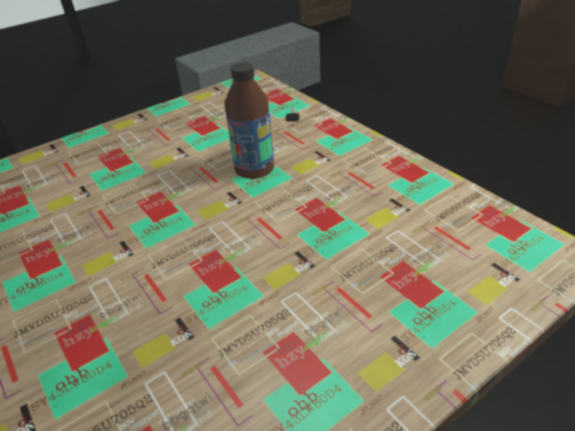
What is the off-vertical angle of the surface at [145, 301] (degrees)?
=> 90
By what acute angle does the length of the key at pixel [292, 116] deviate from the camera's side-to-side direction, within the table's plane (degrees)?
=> 87
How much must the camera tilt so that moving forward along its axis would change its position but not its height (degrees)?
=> 39
